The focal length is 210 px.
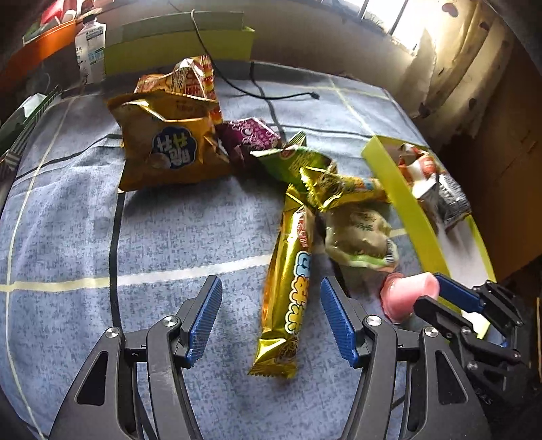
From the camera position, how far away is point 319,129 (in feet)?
0.807

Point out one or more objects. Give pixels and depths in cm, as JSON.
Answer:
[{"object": "long gold bar", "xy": [291, 288], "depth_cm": 11.8}]

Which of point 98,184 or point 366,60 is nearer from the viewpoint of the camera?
point 98,184

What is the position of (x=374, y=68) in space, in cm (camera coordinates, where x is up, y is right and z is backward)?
(52.7, 34.6, -47.2)

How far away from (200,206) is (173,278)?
6.0cm

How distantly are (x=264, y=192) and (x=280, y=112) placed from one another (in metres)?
0.138

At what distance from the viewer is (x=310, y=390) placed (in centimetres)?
10.6

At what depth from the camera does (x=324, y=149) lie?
0.221m

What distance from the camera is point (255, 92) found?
25.9 centimetres

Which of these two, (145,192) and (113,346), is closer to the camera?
(113,346)

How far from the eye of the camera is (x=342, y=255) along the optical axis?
14.5cm

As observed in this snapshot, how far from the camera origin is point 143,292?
11.4 cm

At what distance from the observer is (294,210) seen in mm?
147

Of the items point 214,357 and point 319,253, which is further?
point 319,253

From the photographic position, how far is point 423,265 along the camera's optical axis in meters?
0.172

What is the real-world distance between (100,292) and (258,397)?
0.412ft

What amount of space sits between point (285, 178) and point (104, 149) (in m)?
0.187

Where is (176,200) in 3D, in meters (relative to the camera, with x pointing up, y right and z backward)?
(0.021, -0.073, -0.153)
